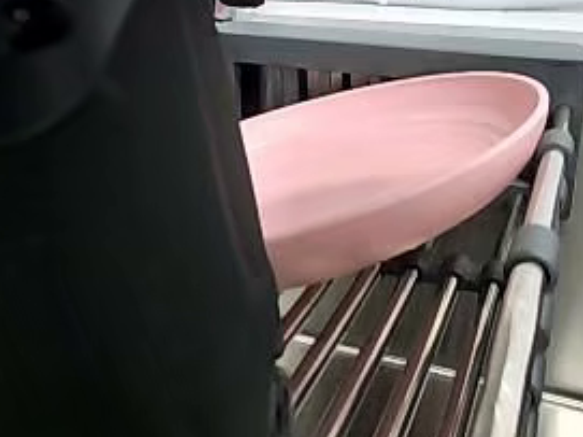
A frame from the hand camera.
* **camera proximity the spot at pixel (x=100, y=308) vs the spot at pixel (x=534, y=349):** the spot at pixel (x=100, y=308)
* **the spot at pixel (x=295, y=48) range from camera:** 36 centimeters
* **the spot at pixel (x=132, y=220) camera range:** 6 centimeters
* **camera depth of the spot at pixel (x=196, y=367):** 7 centimeters
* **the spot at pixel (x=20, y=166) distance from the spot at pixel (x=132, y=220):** 1 centimeter
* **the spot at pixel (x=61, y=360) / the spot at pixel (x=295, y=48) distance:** 31 centimeters
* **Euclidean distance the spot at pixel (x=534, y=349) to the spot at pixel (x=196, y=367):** 11 centimeters
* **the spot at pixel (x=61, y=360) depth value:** 6 centimeters
